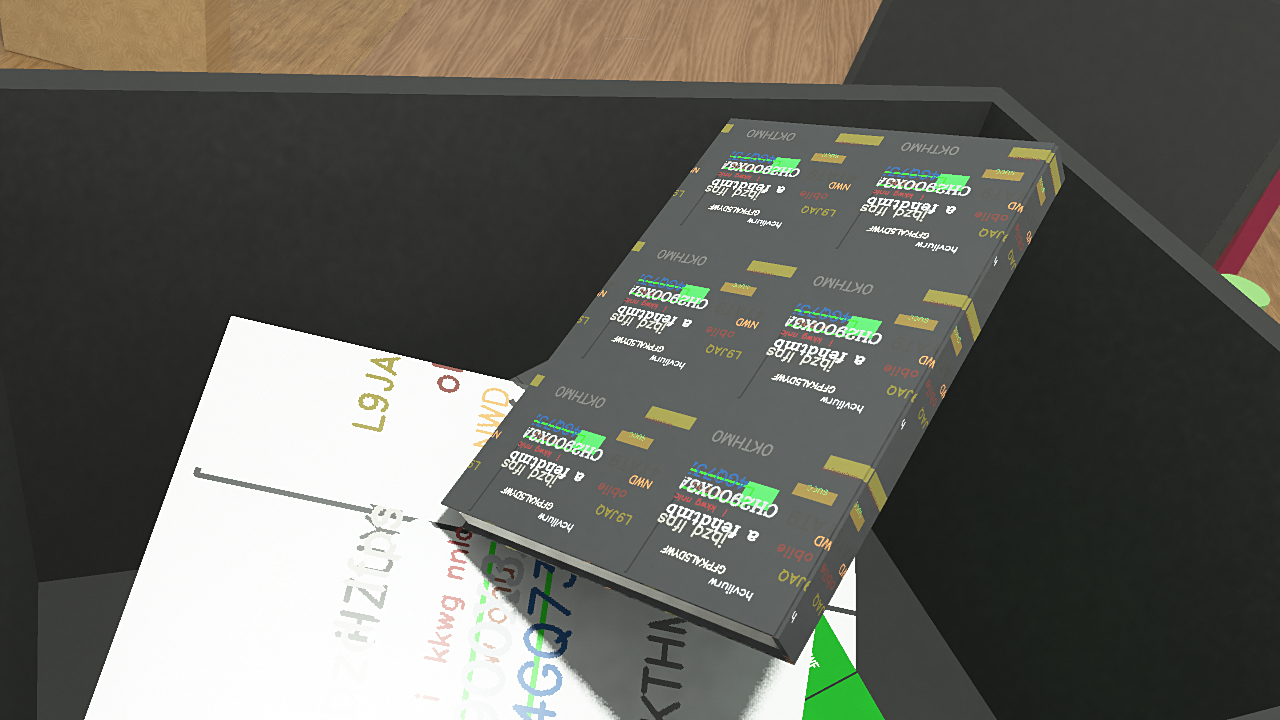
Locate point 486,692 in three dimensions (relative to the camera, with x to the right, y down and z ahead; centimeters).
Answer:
(-4.4, 9.4, 33.8)

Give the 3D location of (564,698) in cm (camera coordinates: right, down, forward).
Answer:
(-2.2, 9.8, 34.4)

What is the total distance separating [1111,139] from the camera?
84.5cm

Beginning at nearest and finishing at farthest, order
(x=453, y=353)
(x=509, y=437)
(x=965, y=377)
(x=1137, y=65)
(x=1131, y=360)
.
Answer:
1. (x=509, y=437)
2. (x=1131, y=360)
3. (x=453, y=353)
4. (x=965, y=377)
5. (x=1137, y=65)

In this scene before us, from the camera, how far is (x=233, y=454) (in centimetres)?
35.5

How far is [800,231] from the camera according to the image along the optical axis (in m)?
0.371

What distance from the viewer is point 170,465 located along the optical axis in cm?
46.2

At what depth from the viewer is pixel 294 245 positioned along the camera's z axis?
418 mm

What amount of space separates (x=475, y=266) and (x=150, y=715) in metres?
0.201

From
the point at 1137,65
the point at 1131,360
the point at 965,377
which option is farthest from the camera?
the point at 1137,65

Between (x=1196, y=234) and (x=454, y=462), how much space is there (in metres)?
0.630

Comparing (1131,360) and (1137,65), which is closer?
(1131,360)

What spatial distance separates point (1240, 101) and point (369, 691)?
0.705m

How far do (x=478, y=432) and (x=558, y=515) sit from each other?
0.201 ft

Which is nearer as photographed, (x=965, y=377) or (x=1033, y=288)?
(x=1033, y=288)

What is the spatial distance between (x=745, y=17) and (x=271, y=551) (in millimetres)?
883

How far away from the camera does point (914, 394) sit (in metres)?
0.312

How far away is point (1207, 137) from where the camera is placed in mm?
801

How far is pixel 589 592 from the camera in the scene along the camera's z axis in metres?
0.363

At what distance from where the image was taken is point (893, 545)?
22.79 inches

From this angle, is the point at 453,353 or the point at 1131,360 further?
the point at 453,353

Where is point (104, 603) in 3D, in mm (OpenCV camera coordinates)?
(-213, 97, 475)

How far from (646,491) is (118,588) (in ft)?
0.886
